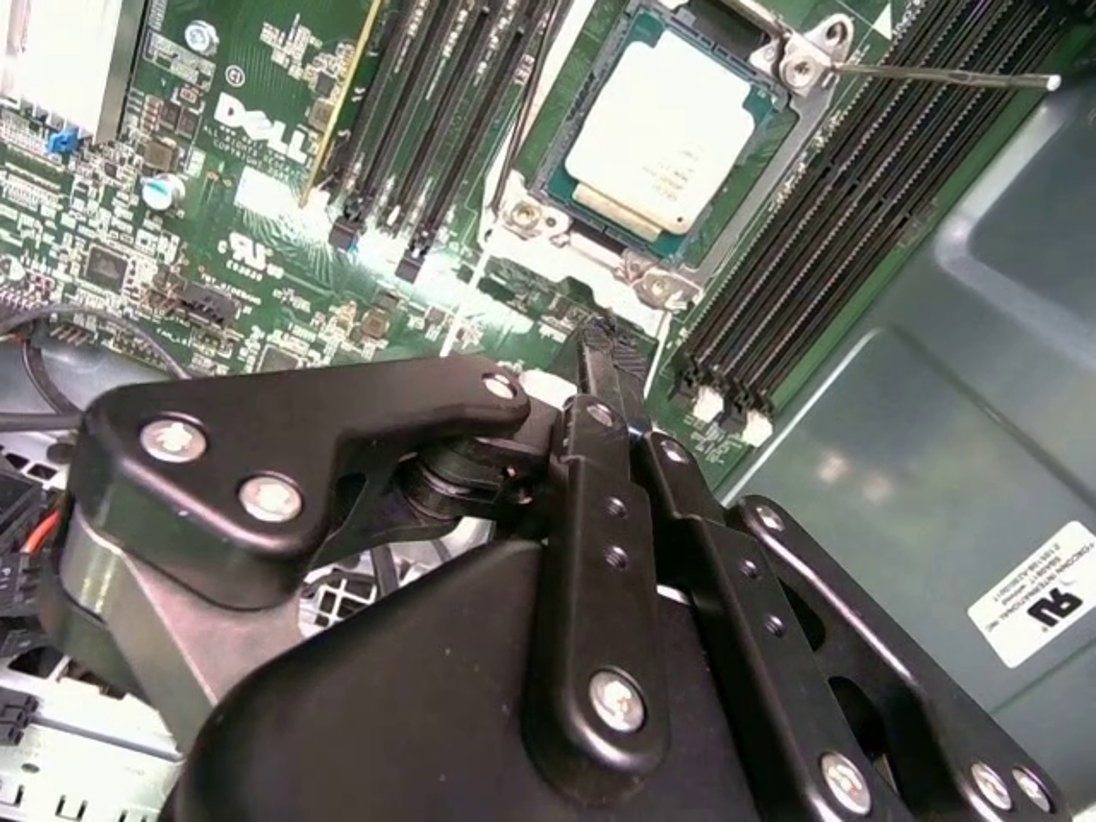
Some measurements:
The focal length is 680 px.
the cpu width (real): 4.3 cm.
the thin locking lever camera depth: 14.2 cm.
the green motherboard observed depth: 20.2 cm.
